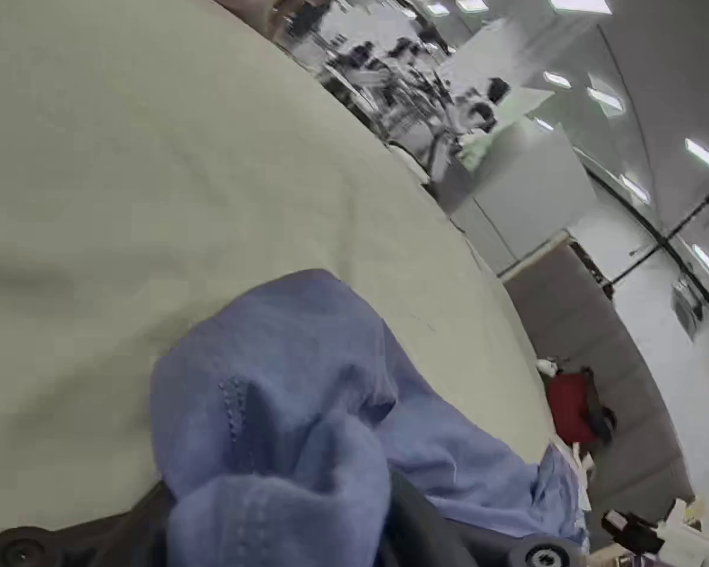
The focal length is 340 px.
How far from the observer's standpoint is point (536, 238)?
340.8cm

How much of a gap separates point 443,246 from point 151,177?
22.89 inches

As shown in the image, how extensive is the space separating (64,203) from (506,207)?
3660 mm

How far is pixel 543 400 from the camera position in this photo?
2.449 ft

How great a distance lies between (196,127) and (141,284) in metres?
0.146

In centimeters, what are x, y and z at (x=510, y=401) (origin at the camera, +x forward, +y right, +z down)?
(44.5, 23.0, 16.5)

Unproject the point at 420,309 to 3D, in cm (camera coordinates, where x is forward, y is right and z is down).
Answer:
(32.8, 6.5, 2.5)

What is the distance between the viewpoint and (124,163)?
128 millimetres

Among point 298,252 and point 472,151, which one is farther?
point 472,151

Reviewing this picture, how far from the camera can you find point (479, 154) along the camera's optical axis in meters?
3.515

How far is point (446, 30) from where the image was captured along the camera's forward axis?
18.830 feet

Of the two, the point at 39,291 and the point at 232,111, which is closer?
the point at 39,291

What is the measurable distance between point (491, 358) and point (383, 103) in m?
4.109

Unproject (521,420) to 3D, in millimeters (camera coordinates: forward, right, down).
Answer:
(455, 259, 201)

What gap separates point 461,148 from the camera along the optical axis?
3.086 metres

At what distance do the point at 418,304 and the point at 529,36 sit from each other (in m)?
6.675

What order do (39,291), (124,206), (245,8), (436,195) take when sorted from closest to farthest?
(39,291) → (124,206) → (245,8) → (436,195)

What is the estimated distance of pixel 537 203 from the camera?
319.0 centimetres

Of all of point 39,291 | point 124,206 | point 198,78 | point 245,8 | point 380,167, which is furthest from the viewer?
point 245,8

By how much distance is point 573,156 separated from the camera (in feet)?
9.380

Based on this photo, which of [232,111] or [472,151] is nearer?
[232,111]

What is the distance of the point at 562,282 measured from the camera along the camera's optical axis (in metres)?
1.204

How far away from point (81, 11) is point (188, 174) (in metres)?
0.230
